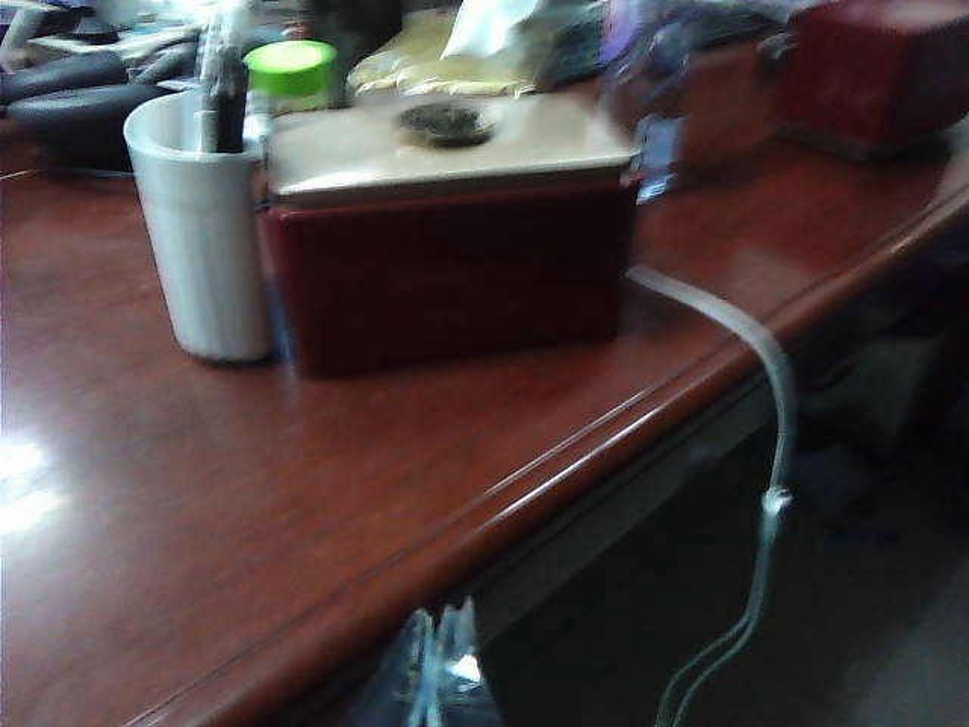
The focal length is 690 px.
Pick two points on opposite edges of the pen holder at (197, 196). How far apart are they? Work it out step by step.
Physical size ≈ 12.5 cm
Edges: (177, 94), (243, 361)
Size in pixels = sqrt((243 - 177)^2 + (361 - 94)^2) = 275 px
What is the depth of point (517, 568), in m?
0.27
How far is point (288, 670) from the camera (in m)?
0.21
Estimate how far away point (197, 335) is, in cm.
31.8
